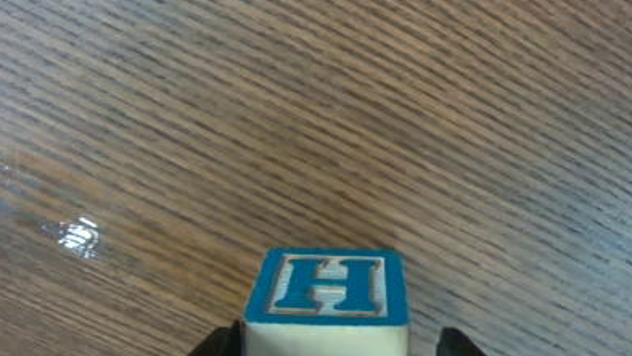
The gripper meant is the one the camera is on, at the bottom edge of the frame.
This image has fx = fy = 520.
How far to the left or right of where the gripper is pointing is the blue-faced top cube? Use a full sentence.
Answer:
The left/right gap between the gripper fingers and the blue-faced top cube measures 0.2 cm left.
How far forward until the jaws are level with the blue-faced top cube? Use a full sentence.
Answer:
To be level with the blue-faced top cube, the gripper must still advance 1.1 cm.
